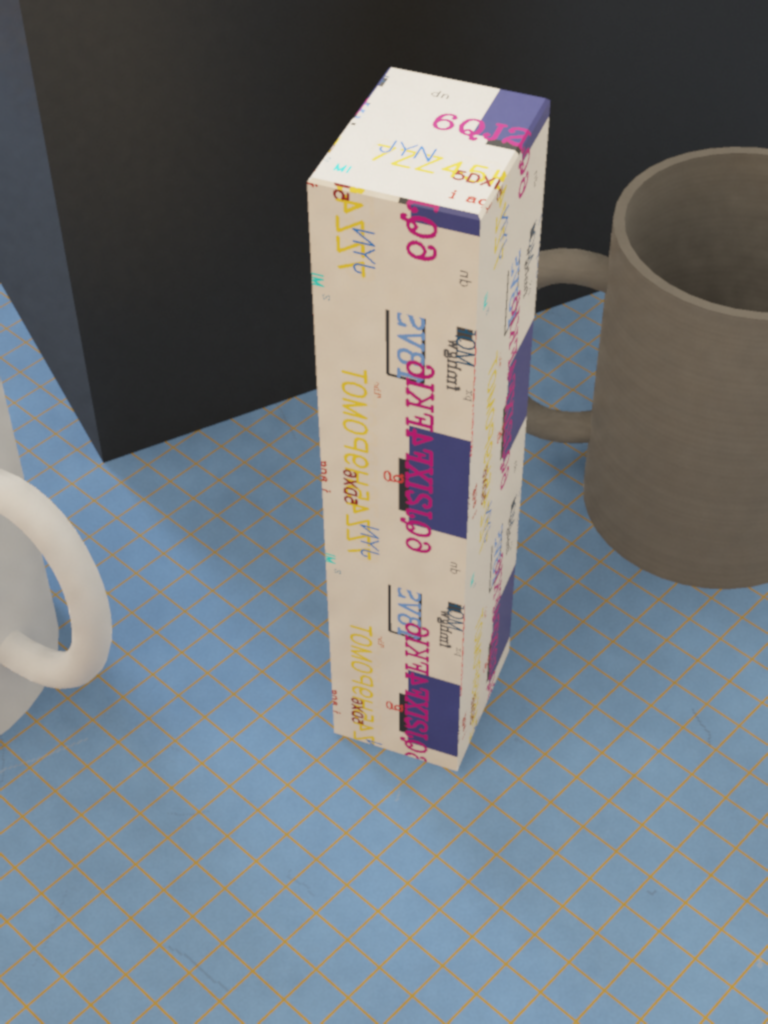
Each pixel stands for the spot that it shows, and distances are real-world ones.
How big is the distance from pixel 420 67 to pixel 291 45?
1.80 inches

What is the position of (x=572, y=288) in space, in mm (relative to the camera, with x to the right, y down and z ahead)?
(68, -80, 588)

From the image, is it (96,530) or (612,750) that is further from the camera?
(96,530)

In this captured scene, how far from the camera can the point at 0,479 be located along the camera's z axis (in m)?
0.390

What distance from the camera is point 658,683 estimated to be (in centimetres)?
47.1

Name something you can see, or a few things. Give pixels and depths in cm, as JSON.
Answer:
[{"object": "box", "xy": [424, 398], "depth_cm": 35.6}]

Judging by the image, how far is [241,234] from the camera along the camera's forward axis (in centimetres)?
50.0

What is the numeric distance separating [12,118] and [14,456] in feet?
0.365

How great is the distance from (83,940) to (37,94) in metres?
0.221

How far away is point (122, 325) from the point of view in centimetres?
50.2

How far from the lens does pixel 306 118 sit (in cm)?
48.3

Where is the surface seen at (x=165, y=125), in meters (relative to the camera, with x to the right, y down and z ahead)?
(-0.062, -0.109, 0.462)

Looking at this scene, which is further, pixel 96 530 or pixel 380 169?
pixel 96 530

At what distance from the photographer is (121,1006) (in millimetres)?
403

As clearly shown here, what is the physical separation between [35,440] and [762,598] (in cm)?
24.0

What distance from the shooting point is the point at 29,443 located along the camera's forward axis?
54.2 cm

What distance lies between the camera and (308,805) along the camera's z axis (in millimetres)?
443

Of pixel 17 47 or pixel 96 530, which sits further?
pixel 96 530
